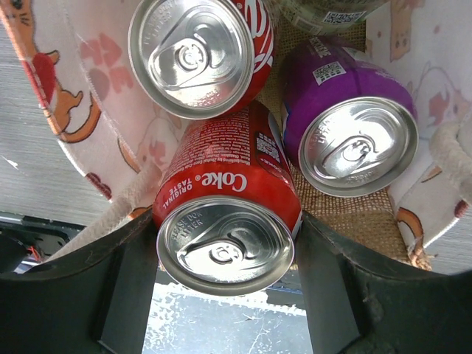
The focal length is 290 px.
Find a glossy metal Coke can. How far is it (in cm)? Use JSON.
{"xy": [202, 53], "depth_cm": 11.8}
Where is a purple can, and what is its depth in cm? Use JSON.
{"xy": [351, 132], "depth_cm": 13.4}
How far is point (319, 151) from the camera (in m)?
0.14
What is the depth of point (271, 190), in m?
0.11
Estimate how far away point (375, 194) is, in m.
0.16
